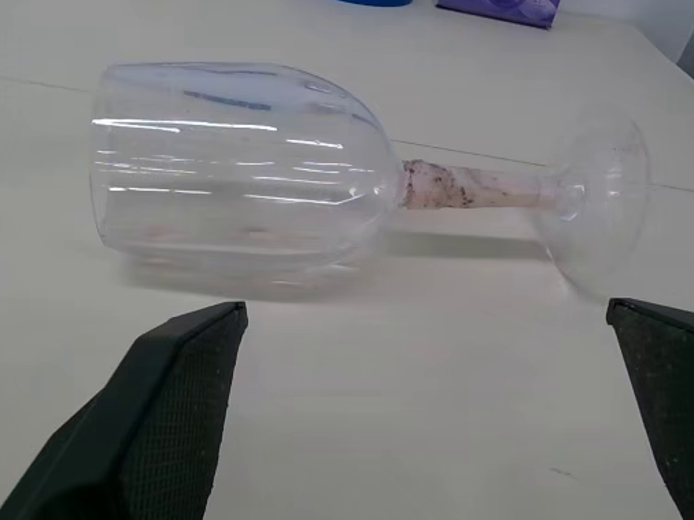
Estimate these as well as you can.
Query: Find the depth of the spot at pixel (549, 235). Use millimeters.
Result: 240 millimeters
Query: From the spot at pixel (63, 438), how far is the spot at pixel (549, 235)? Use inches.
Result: 8.6 inches
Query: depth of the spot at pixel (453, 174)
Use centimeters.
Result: 20.0 centimeters
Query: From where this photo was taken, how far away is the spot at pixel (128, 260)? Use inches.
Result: 7.8 inches
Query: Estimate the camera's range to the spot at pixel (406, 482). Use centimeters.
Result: 14.4 centimeters
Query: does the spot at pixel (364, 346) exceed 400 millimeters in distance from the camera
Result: no
